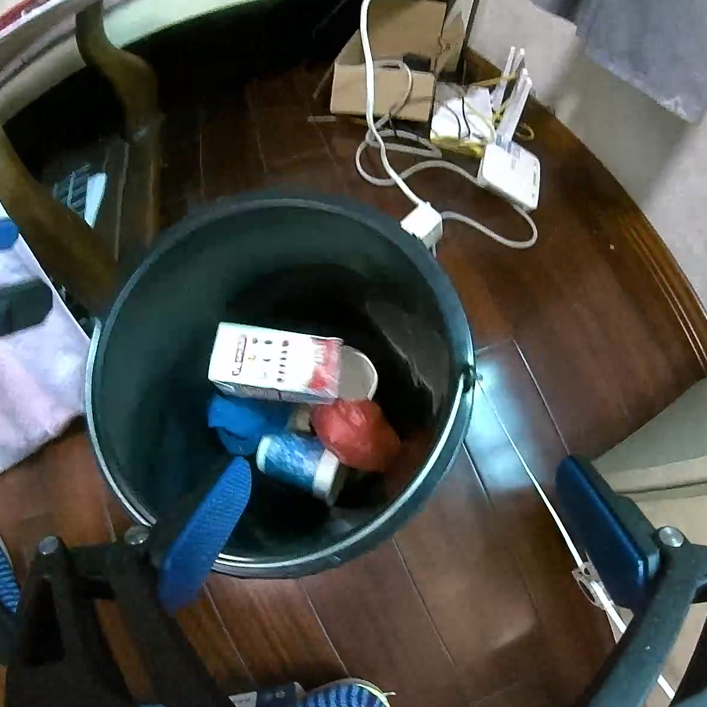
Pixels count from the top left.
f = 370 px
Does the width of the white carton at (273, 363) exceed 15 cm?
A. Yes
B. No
B
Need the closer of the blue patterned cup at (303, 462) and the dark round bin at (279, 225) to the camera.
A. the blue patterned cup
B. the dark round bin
B
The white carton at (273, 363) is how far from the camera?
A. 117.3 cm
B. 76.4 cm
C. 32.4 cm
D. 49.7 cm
C
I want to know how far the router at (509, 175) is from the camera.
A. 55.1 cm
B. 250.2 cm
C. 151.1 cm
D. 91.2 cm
A
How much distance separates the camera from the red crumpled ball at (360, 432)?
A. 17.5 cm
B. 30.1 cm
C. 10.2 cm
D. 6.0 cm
B
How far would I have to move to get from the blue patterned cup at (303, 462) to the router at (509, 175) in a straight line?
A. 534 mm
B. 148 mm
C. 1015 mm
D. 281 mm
A
